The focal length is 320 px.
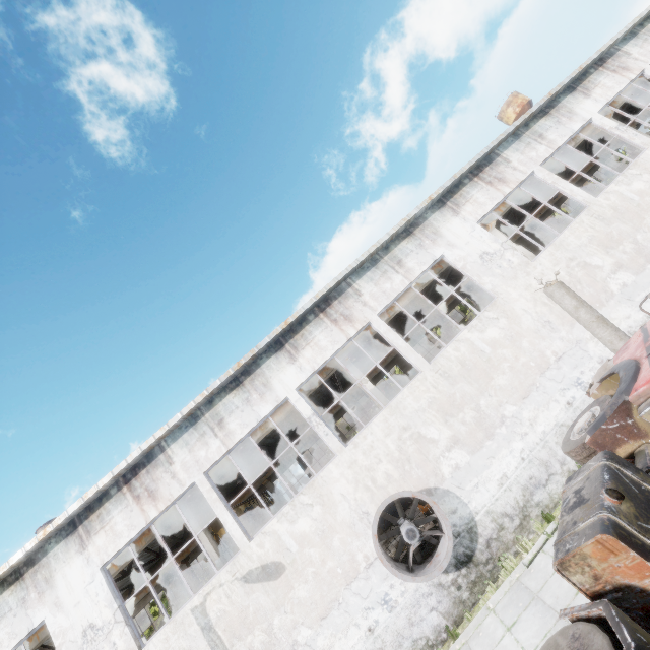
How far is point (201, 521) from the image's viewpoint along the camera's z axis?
13328 mm

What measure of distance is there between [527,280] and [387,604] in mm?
11562

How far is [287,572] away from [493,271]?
12.3m

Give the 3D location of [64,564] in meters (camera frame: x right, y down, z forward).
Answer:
(-8.33, 7.65, 10.39)

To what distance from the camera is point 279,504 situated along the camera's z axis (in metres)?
22.8

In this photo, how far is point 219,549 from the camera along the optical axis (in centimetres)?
1292

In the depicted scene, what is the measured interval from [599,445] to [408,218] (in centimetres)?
1027

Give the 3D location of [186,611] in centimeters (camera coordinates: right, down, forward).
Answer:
(-410, 848, 961)

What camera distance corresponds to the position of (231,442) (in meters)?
11.2

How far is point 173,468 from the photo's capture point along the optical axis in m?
11.1

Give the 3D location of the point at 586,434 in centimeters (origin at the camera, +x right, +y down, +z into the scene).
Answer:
(430, 180, 534)

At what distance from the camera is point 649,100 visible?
32625 millimetres

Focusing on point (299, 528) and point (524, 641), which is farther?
point (299, 528)

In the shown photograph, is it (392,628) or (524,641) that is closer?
(524,641)

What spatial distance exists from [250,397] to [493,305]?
31.0ft

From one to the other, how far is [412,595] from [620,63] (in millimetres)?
24016

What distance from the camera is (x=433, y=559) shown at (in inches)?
371

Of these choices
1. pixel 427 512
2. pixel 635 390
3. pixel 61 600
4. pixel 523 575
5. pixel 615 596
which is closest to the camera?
pixel 615 596

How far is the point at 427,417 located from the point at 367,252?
6494mm

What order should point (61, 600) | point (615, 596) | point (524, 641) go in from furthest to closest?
point (61, 600)
point (524, 641)
point (615, 596)

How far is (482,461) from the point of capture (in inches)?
401

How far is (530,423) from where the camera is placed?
10.4 m

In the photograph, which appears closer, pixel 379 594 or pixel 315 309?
pixel 379 594
